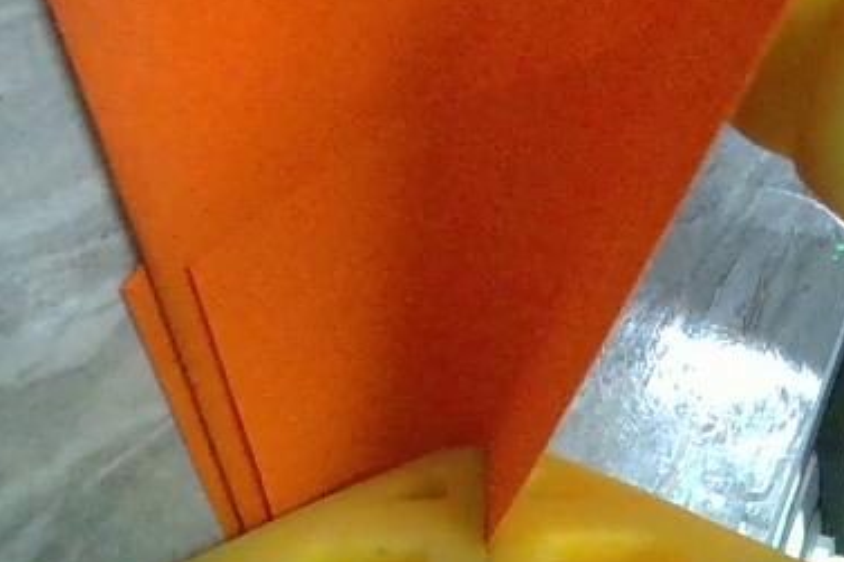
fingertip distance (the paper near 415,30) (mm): 50
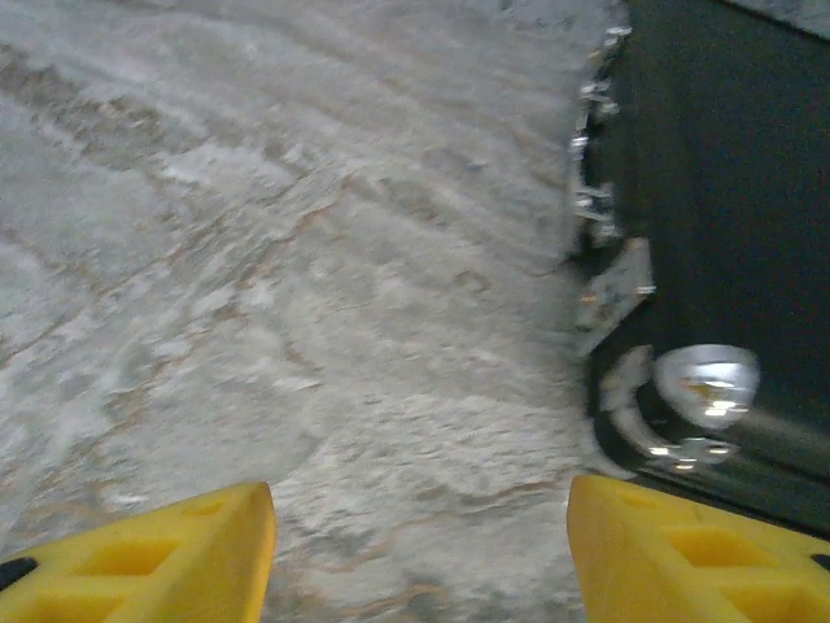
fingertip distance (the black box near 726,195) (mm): 145
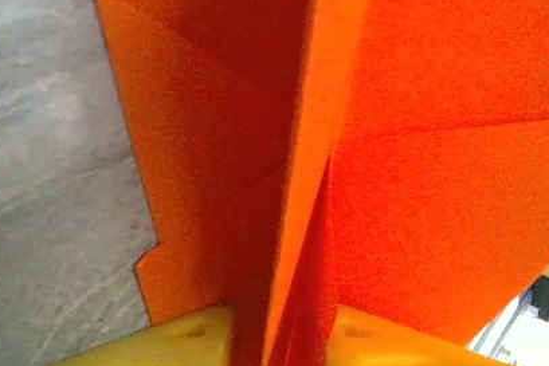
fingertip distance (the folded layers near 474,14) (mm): 62
